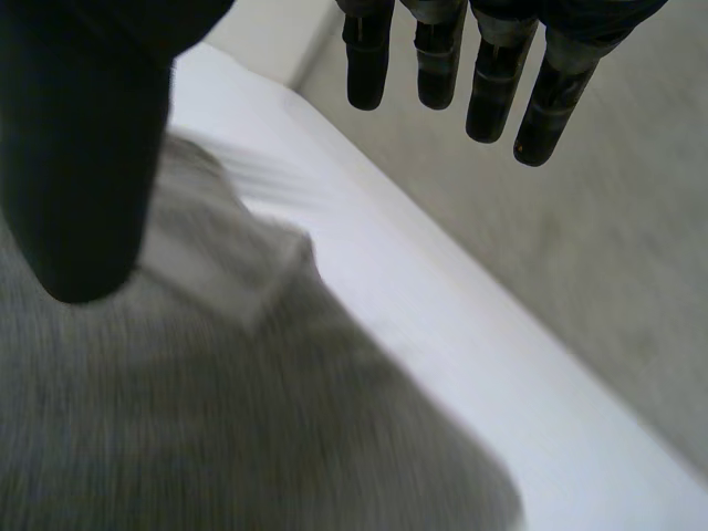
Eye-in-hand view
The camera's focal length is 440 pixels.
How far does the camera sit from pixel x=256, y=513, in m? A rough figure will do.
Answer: 0.17 meters
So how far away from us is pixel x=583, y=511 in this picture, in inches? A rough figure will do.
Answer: 12 inches
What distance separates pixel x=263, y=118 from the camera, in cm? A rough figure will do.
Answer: 59 centimeters
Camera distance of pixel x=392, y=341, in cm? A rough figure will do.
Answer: 32 centimeters
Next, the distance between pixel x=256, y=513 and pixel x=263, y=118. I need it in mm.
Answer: 524 millimeters
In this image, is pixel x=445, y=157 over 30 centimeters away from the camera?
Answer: Yes
